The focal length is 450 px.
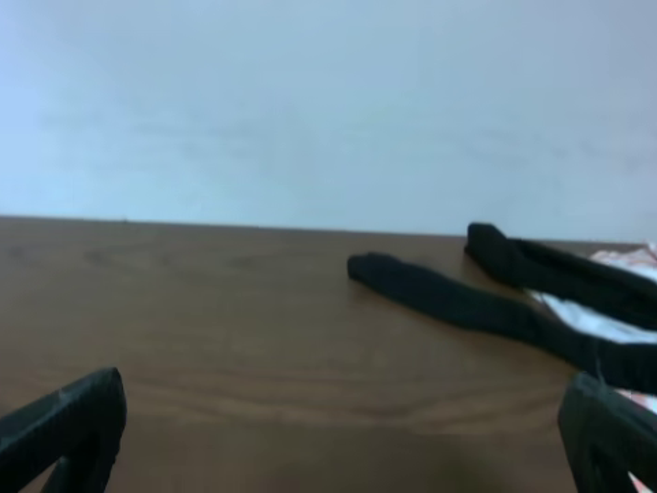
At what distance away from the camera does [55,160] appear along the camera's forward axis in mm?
623

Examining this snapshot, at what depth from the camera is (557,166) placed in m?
0.580

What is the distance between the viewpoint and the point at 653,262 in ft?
1.880

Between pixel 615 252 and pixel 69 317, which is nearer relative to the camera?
pixel 69 317

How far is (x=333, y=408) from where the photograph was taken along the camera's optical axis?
35.9 centimetres

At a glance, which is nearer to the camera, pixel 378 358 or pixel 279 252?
pixel 378 358

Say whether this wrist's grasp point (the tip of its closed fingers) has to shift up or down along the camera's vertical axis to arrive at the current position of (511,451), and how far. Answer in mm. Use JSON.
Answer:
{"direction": "down", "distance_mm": 118}

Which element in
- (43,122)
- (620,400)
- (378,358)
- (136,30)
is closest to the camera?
(620,400)

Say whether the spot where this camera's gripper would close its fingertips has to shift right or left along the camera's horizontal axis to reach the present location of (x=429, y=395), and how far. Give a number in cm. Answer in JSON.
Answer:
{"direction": "right", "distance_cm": 8.2}

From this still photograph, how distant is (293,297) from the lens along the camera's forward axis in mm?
496

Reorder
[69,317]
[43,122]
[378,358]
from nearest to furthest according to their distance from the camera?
[378,358]
[69,317]
[43,122]

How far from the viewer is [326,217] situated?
63.2 centimetres

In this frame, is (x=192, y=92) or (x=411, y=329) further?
(x=192, y=92)

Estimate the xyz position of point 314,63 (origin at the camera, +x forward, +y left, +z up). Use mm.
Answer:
(538, 17, 222)

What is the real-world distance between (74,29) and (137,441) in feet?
1.599

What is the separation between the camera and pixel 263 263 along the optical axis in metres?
0.563

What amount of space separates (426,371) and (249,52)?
0.417 metres

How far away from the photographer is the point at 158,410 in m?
0.357

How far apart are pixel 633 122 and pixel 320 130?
0.399 m

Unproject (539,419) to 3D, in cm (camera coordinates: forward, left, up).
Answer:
(35.0, -17.0, -13.9)

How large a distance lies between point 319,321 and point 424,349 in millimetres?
110

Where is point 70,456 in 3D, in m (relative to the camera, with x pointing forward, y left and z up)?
(0.082, 0.047, -0.038)

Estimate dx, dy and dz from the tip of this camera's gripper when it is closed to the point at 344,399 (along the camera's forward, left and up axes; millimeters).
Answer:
(273, -11, -92)

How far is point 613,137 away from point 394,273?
13.56 inches

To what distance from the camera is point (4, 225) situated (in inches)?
25.66

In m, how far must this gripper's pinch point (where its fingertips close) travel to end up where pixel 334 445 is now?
0.260

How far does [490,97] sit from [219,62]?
13.27 inches
